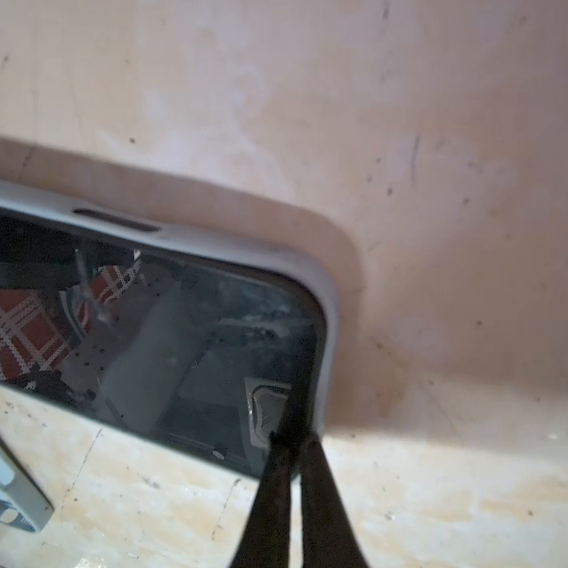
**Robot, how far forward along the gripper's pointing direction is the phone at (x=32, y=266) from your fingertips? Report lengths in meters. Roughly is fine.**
0.02

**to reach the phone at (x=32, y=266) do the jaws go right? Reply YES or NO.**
NO

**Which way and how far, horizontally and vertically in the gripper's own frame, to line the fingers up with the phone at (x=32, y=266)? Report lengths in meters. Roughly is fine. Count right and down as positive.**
-0.07, -0.05

